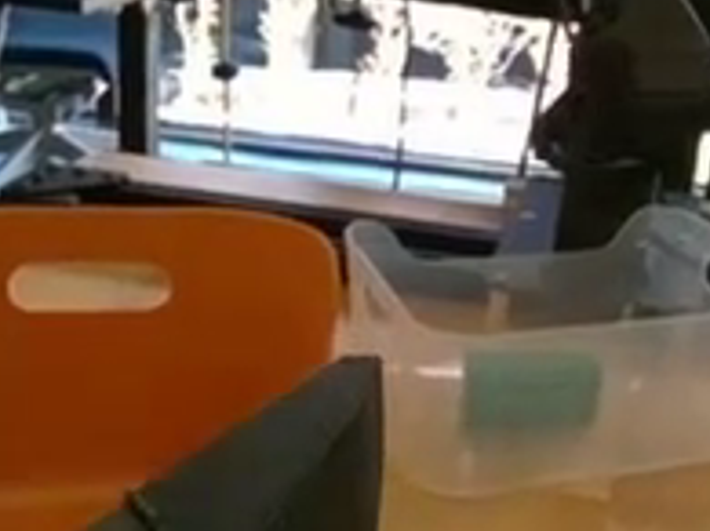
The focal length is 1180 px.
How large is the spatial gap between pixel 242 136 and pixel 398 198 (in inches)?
100.94

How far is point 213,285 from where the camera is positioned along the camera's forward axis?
48.5 centimetres

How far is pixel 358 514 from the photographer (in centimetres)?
9.6

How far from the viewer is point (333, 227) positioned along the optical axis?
75.1 centimetres

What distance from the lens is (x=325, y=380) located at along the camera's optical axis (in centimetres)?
10.1

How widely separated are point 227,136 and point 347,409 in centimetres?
326.1

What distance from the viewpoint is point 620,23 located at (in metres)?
0.632

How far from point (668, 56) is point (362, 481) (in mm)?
578

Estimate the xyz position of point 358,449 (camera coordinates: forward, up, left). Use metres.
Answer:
(0.094, -0.014, -0.001)

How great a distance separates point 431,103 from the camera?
127.15 inches

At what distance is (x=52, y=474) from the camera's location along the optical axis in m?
0.505

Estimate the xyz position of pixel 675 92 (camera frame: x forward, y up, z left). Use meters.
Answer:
(0.633, 0.096, -0.177)

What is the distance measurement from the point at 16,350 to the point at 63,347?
0.058ft

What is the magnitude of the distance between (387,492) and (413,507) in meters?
0.016

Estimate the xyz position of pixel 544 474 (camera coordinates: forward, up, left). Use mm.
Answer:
(525, -93, -85)

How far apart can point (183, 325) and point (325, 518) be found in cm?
41.0

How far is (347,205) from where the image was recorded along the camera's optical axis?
0.791 m

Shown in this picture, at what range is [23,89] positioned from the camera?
9.921 ft
